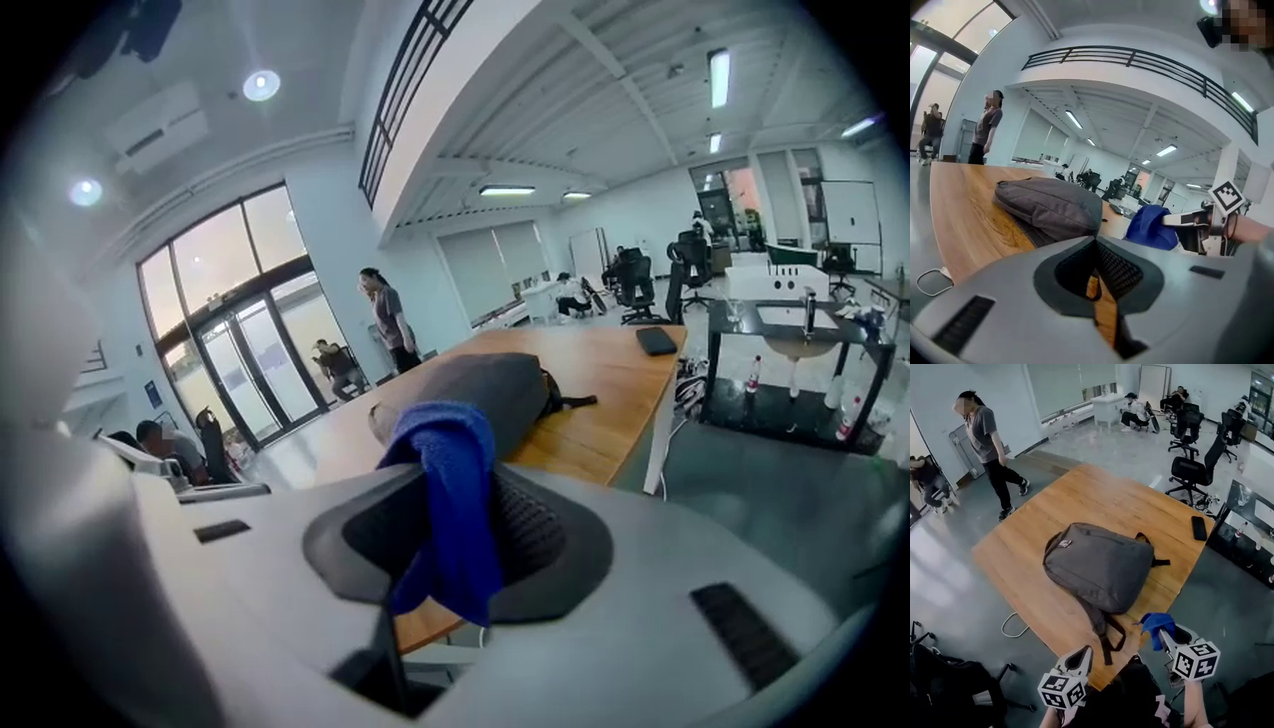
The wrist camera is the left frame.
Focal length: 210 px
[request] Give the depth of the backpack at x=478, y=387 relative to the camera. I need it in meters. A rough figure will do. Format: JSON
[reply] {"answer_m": 0.3}
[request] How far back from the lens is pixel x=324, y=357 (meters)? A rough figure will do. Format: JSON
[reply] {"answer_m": 3.2}
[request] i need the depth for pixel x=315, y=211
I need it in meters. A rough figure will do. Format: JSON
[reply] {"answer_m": 3.1}
